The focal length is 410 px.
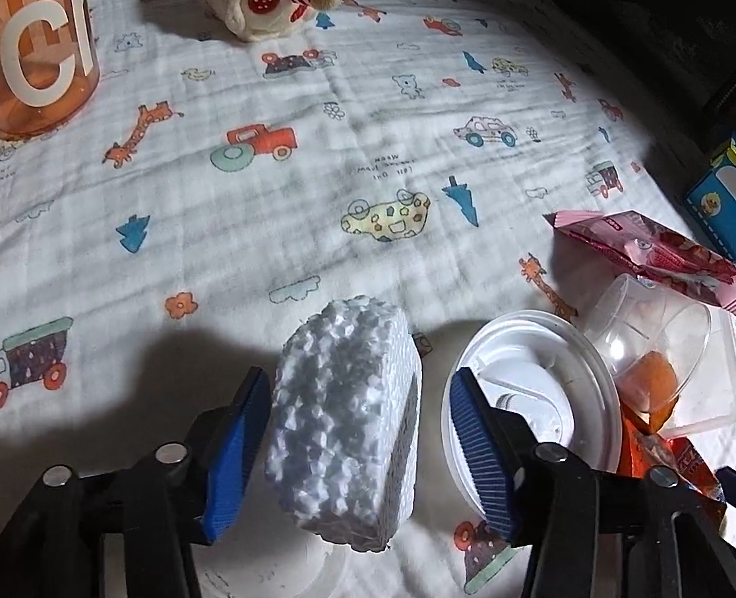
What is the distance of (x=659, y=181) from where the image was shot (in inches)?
12.09

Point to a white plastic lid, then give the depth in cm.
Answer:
[540, 393], 16.8 cm

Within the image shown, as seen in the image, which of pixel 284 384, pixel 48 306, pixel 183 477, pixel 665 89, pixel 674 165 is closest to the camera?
pixel 183 477

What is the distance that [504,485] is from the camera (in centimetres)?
7.5

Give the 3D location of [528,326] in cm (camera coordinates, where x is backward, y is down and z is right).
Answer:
(-17.1, 1.3, 7.1)

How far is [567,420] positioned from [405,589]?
10.3 centimetres

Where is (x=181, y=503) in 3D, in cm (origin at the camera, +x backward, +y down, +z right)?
(-6.5, 4.0, -3.5)

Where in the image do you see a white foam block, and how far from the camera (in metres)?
(345, 422), 0.085 metres

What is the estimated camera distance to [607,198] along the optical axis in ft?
0.853

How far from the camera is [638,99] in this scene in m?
0.402

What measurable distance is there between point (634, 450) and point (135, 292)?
0.225m

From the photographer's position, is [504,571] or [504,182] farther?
[504,182]

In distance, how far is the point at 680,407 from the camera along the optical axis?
0.642 feet

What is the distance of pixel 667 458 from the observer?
0.156 metres

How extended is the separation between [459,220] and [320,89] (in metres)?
0.116

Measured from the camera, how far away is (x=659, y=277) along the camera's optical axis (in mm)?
168

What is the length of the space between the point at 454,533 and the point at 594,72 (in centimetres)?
51.1

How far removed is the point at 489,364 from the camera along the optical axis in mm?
166
